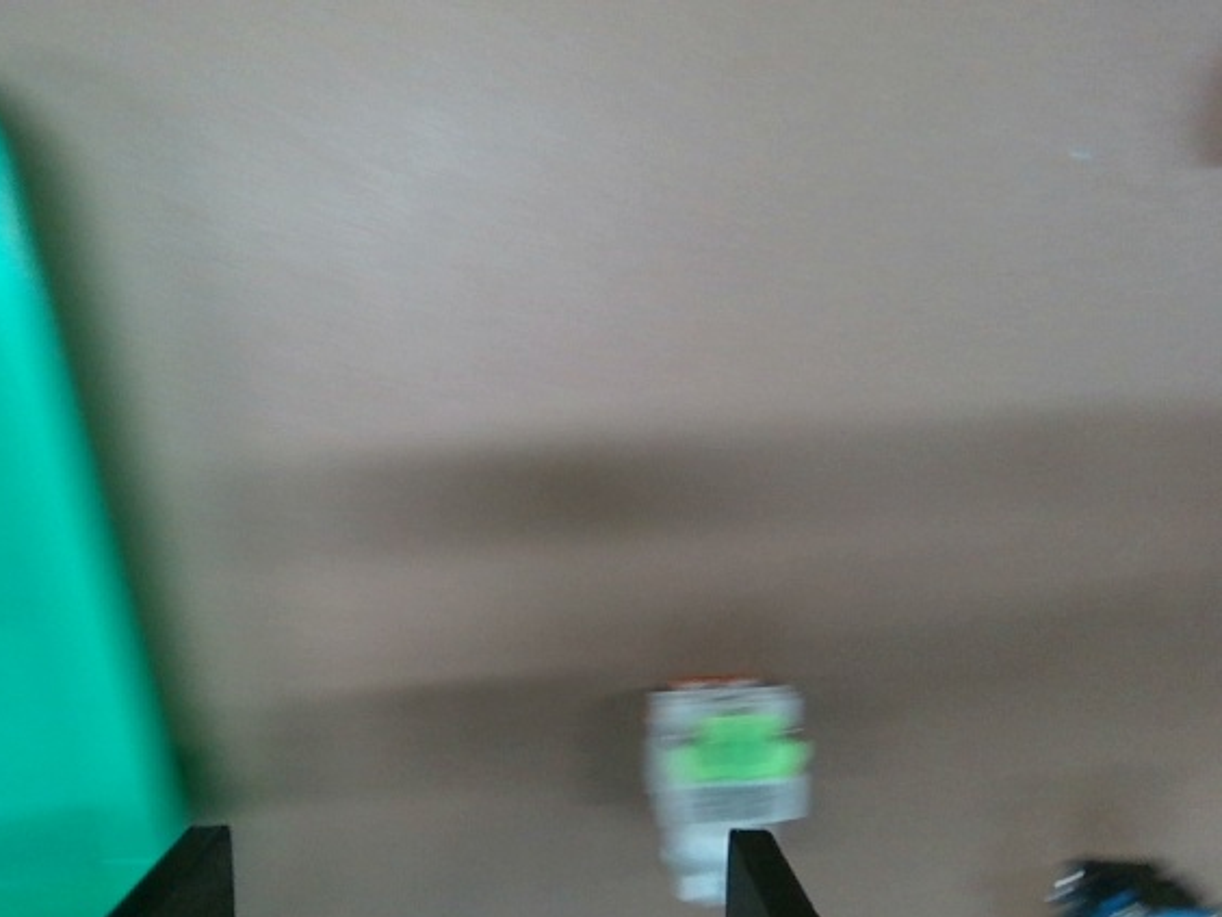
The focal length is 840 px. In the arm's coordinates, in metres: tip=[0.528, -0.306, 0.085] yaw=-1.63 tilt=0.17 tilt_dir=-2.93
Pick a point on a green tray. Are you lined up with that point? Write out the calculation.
Green tray: pixel (5, 785)
Where the gripper would land: (486, 650)
Gap right in the image ≈ -0.151 m
Gap up in the image ≈ -0.037 m
Image right, in the arm's axes = (cos(yaw), sin(yaw)) = (cos(-1.63), sin(-1.63)) = (-0.059, -0.998)
Image up, in the arm's axes = (-sin(yaw), cos(yaw)) = (0.998, -0.059)
Move = gap right × image right + gap up × image up = -0.151 × (-0.059, -0.998) + (-0.037) × (0.998, -0.059) = (-0.028, 0.153) m
Target = tip + move = (0.528, -0.306) + (-0.028, 0.153) = (0.500, -0.153) m
Distance to move = √((-0.028)² + 0.153²) = 0.156 m
Lined up (within 0.02 m)? 0.156 ≥ 0.02, so no
